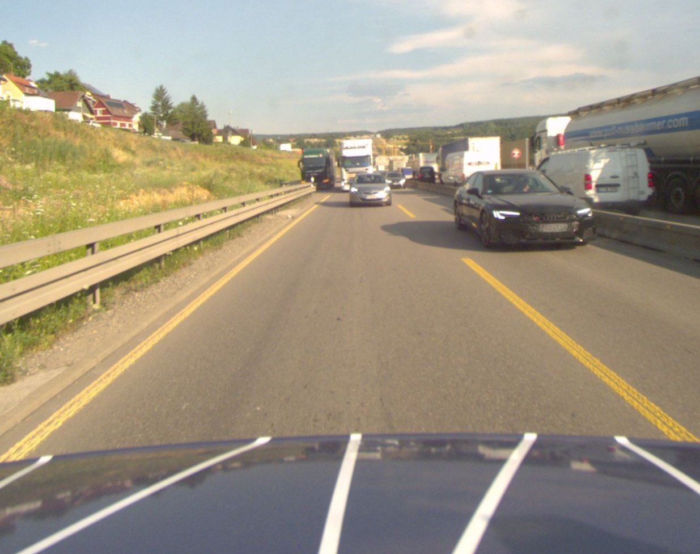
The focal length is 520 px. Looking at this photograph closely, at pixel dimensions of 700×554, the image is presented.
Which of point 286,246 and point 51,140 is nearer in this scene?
point 286,246

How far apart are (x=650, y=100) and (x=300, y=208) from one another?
545 inches

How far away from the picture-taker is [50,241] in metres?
9.18

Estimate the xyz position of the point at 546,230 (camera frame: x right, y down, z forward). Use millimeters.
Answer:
(3716, -889, 9665)

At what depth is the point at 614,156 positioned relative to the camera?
1244 cm

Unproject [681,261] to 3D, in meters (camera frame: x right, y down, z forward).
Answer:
(5.13, -0.27, 8.01)

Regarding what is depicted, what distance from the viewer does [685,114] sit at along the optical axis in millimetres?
13233

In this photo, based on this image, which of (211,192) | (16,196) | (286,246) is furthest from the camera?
(211,192)

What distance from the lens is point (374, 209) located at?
20768mm

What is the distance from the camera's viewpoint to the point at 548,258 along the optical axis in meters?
9.05

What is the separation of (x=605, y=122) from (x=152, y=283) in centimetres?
1660

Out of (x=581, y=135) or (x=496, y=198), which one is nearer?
(x=496, y=198)

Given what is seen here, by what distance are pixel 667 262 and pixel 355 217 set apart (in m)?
10.8

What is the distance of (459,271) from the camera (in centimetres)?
833

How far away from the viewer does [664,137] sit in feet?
46.5

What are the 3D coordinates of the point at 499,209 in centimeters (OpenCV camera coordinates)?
(286, -129, 969)

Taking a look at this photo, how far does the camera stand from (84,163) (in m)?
35.6

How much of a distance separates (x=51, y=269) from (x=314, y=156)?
41.9m

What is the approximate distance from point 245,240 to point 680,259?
29.4 feet

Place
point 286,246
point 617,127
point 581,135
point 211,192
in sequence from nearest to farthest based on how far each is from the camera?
point 286,246 < point 617,127 < point 581,135 < point 211,192

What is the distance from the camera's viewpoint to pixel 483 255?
31.4 feet

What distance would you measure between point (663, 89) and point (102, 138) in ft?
172

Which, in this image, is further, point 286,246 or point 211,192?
point 211,192
